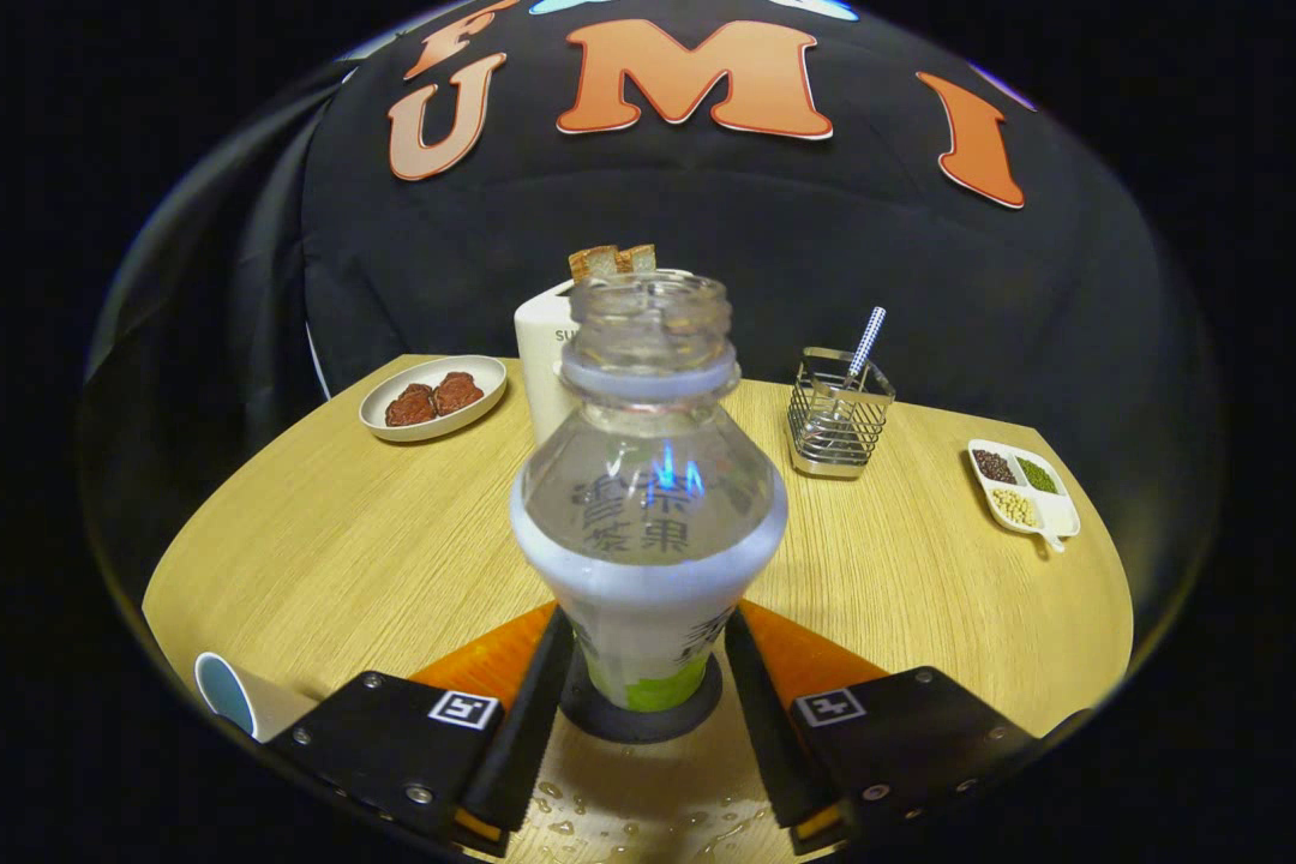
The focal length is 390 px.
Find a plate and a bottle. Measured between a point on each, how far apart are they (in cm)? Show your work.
Plate: at (487, 370), depth ≈ 46.3 cm
Bottle: at (647, 490), depth ≈ 7.1 cm
Offset across the image ≈ 24.0 cm
Depth offset = 46.3 − 7.1 = 39.2 cm
Distance = √(offset across the image² + depth offset²) = √(24.0² + 39.2²) = 46.0 cm
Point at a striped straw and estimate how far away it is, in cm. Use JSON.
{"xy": [876, 319], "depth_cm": 31.2}
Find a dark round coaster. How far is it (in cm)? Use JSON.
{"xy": [631, 727], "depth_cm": 13.4}
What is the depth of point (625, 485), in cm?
7.1
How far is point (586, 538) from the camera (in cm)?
7.2
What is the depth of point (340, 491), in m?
0.283
